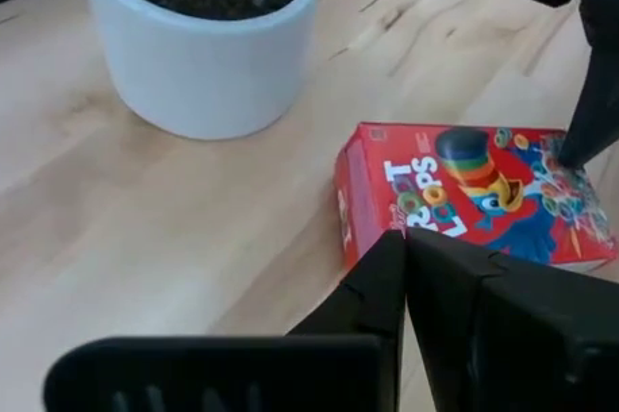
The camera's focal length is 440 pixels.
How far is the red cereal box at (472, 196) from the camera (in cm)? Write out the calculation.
Real span ≈ 12.5 cm
Endpoints: (338, 194), (596, 199)
Span in the image = √((596 - 338)² + (199 - 194)²) = 258 px
Distance from the camera = focal length · real span / span in the image = 440 · 12.5 / 258 = 21.3 cm
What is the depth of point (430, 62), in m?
0.300
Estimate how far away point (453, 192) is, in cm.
18.9
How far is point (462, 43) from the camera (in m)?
0.320
